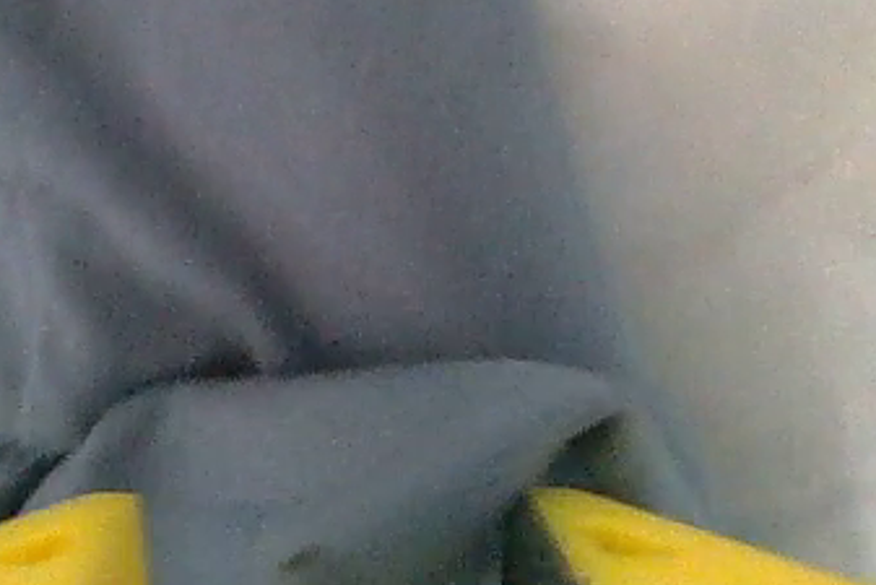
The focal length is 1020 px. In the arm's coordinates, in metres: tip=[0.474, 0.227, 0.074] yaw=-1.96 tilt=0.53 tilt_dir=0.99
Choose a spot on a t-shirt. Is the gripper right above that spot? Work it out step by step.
T-shirt: pixel (87, 1)
Spot straight below the gripper: (505, 316)
Gap right in the image ≈ -0.069 m
Gap up in the image ≈ 0.034 m
Image right, in the arm's axes = (cos(yaw), sin(yaw)) = (cos(-1.96), sin(-1.96)) = (-0.379, -0.925)
Image up, in the arm's axes = (-sin(yaw), cos(yaw)) = (0.925, -0.379)
Move = gap right × image right + gap up × image up = -0.069 × (-0.379, -0.925) + 0.034 × (0.925, -0.379) = (0.058, 0.051) m
Goal = tip + move = (0.474, 0.227) + (0.058, 0.051) = (0.532, 0.278) m
Length of the move = √(0.058² + 0.051²) = 0.077 m
Lined up (within 0.02 m)? 0.077 ≥ 0.02, so no
